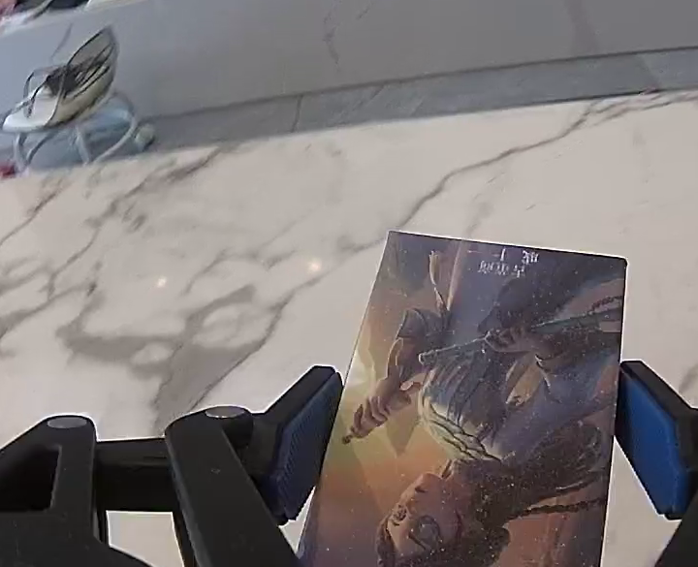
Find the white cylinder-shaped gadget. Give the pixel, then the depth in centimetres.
This image doesn't seem to have a white cylinder-shaped gadget in it.

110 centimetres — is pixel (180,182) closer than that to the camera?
yep

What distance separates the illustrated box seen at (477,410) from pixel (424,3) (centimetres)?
roughly 148.8 centimetres

